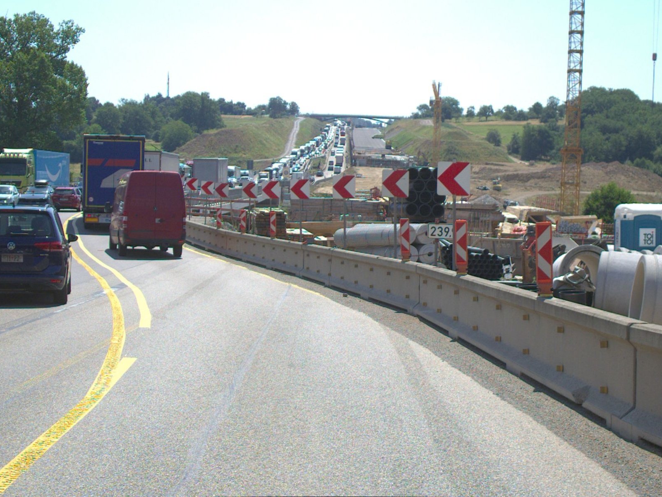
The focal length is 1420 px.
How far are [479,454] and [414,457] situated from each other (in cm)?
45

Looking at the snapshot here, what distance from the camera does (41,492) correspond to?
793cm

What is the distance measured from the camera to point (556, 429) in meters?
10.6

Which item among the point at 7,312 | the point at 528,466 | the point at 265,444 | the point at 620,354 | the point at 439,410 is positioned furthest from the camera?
the point at 7,312

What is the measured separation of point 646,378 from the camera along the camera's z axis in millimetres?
9999

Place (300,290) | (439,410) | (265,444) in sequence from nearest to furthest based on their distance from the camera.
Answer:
(265,444)
(439,410)
(300,290)

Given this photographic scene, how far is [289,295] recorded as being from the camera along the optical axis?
27.0 metres

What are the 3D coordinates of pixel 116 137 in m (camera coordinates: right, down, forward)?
(-9.06, -4.64, 59.77)

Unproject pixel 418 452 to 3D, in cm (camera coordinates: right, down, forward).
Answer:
(58, 135, 945)

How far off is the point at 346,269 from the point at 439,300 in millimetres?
8781

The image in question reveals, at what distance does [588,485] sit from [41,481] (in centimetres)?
322

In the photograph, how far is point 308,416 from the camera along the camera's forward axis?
435 inches

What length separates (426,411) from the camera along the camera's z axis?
11459mm

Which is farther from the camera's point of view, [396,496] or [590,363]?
[590,363]

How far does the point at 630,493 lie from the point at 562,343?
458cm

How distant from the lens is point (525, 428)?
10.6 m

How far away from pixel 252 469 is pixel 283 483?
0.46 m

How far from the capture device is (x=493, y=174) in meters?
21.4

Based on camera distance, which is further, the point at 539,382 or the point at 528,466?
the point at 539,382

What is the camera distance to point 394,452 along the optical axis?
9420mm

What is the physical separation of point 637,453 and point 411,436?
62.4 inches

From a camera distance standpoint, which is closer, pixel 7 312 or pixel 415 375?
pixel 415 375

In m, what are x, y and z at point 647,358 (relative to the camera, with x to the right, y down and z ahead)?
(2.23, 0.77, 10.02)
